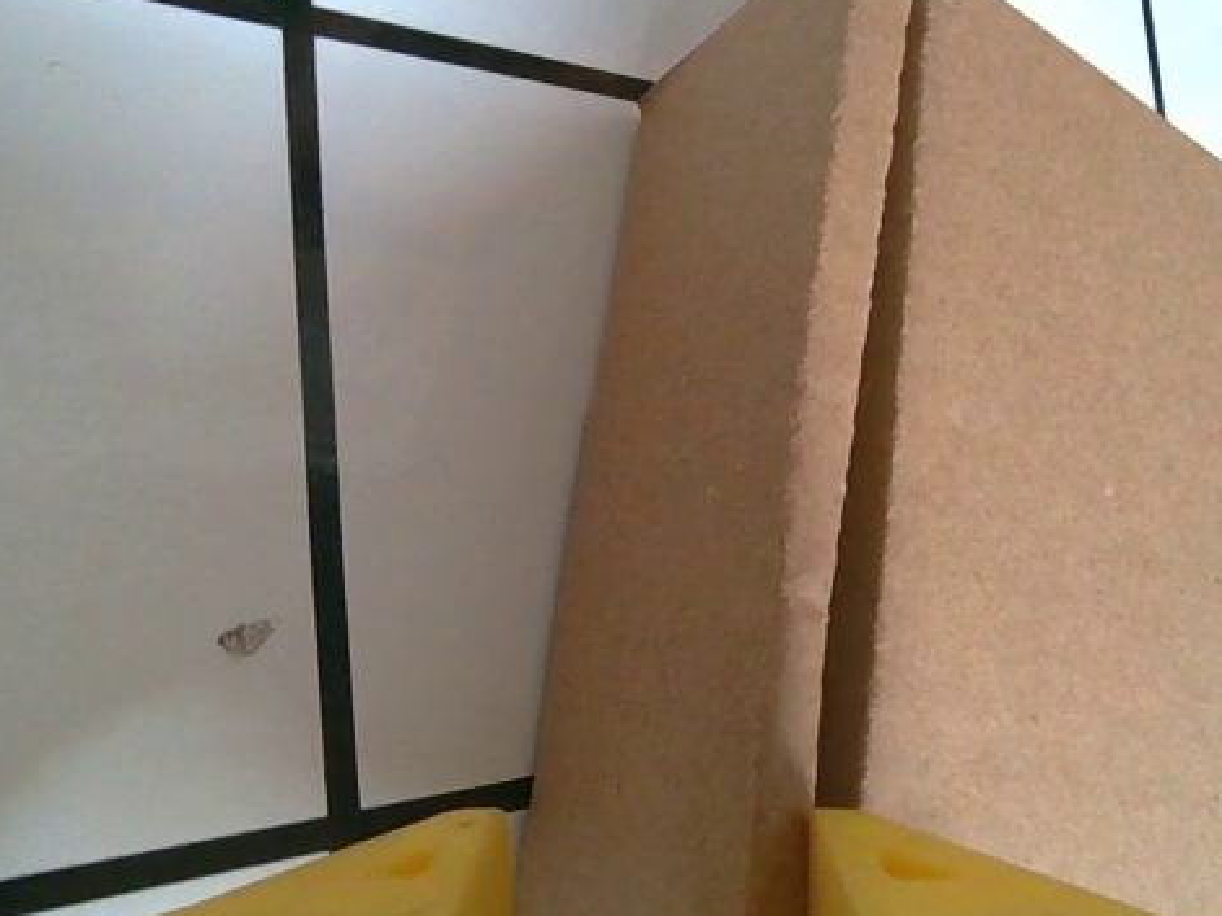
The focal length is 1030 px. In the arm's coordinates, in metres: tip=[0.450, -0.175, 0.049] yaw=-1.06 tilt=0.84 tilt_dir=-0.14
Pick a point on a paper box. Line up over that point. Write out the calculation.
Paper box: pixel (1109, 535)
Where the gripper would land: (651, 862)
Gap right in the image ≈ 0.056 m
Gap up in the image ≈ 0.033 m
Image right, in the arm's axes = (cos(yaw), sin(yaw)) = (cos(-1.06), sin(-1.06)) = (0.489, -0.872)
Image up, in the arm's axes = (-sin(yaw), cos(yaw)) = (0.872, 0.489)
Move = gap right * image right + gap up * image up = 0.056 * (0.489, -0.872) + 0.033 * (0.872, 0.489) = (0.056, -0.033) m
New position = tip + move = (0.450, -0.175) + (0.056, -0.033) = (0.506, -0.208) m
Distance to move = sqrt(0.056^2 + (-0.033)^2) = 0.065 m
Lined up already (within 0.02 m)? 0.065 >= 0.02, so no
